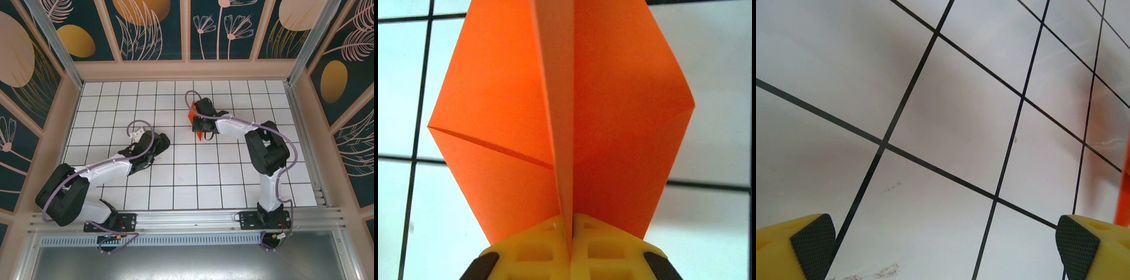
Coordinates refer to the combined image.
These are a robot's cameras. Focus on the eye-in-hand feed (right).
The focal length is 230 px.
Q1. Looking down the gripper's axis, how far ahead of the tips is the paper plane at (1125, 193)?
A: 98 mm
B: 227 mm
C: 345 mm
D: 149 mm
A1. D

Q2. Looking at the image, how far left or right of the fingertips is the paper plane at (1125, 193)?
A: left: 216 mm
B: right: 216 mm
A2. B

